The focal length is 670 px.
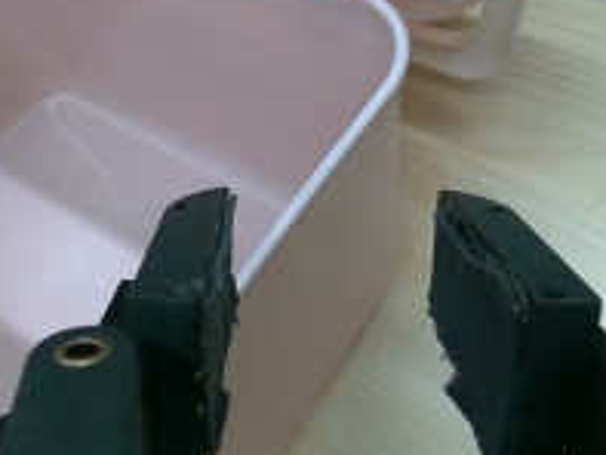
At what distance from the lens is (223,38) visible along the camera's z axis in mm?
225

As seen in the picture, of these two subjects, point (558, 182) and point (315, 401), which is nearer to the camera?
point (315, 401)

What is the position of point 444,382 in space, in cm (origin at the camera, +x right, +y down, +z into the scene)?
(5.1, 5.6, 24.5)

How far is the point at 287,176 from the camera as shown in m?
0.275

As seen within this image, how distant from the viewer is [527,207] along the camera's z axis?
0.275 m

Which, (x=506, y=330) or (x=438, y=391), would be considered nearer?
(x=506, y=330)

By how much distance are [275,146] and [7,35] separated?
137mm

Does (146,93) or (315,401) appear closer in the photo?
(315,401)

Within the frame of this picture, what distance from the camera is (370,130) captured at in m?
0.150

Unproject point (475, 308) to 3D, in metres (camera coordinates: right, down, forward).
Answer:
(0.021, 0.010, 0.083)

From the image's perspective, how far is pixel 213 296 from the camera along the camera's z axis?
7.9 centimetres

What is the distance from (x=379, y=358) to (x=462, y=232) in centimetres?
16.9

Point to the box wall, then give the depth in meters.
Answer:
(349, 213), 0.174 meters

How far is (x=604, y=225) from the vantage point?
0.267 metres

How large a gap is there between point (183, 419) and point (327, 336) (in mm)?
142

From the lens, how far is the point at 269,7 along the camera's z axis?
19.8cm

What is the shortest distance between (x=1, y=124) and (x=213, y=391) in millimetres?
285

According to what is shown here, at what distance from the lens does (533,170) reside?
0.284 metres
